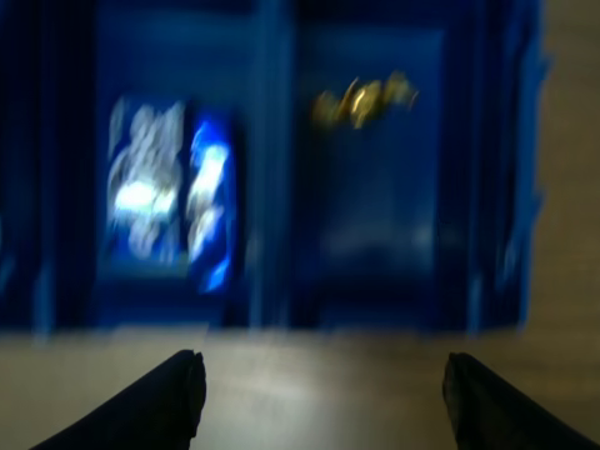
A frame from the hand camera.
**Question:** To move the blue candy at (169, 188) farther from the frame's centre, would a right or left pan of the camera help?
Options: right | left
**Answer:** right

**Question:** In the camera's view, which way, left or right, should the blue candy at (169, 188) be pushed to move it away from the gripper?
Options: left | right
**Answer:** left

